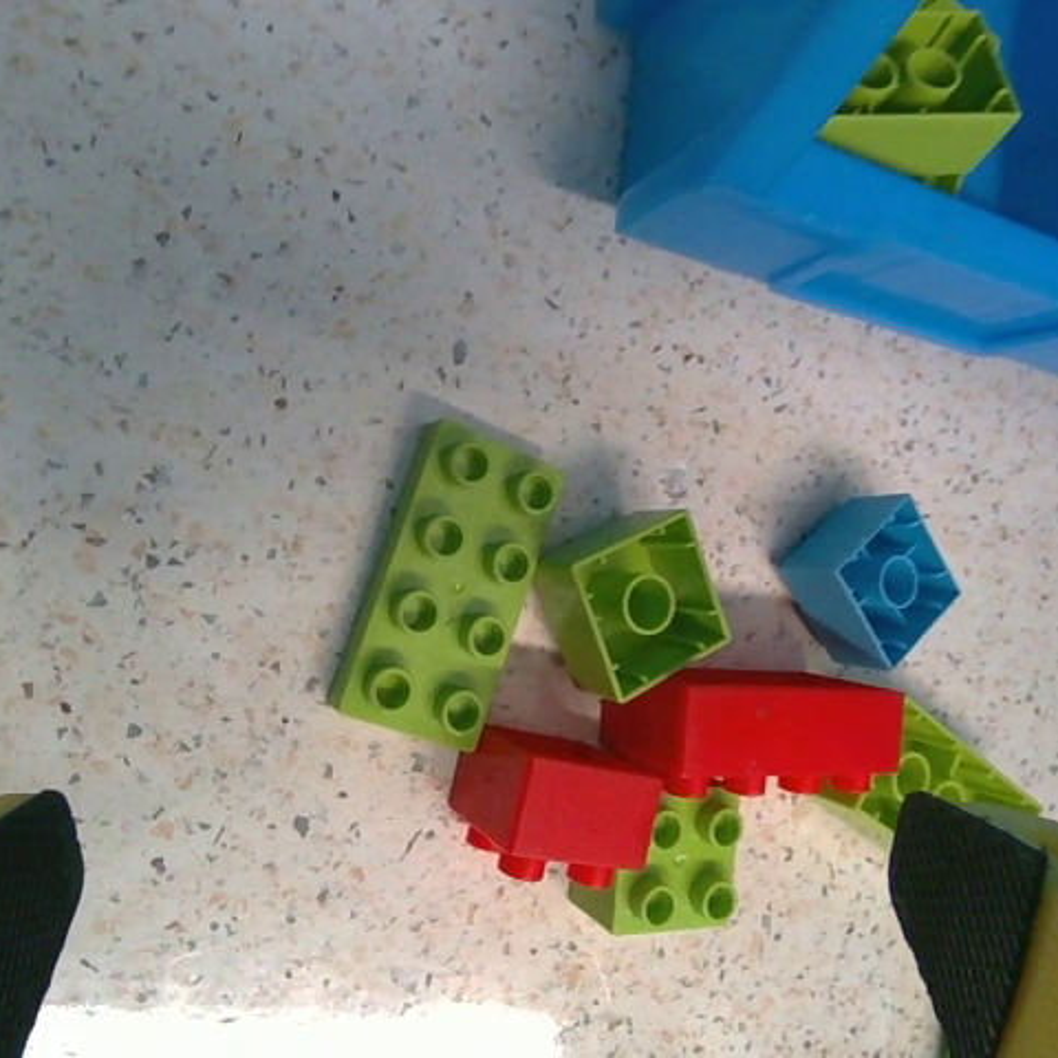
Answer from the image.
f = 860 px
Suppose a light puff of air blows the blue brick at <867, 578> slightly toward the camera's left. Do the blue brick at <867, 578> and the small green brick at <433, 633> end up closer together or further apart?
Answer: closer together
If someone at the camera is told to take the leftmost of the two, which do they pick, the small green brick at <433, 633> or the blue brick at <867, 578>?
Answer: the small green brick
